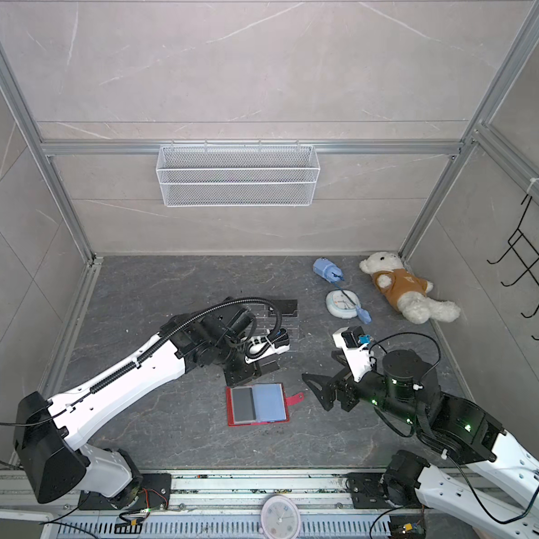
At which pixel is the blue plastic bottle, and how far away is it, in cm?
(324, 267), 111.5 cm
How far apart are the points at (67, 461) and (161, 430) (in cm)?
45.7
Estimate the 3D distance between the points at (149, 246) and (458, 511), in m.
1.118
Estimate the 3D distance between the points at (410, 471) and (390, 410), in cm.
21.3
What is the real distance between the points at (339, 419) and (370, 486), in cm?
15.6
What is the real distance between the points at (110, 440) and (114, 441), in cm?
1.3
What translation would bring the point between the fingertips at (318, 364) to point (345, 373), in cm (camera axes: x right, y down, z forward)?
2.6, -0.6, -9.1
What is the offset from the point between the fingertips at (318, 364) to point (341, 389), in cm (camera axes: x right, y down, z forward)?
1.5, 1.9, -10.1
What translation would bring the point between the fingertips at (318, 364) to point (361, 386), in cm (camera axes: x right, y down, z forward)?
5.1, 1.4, -10.2
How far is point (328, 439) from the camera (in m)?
0.827
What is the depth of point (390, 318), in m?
1.056
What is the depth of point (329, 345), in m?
1.001
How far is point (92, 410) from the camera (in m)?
0.425
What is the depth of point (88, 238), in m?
1.226
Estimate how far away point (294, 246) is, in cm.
124.9
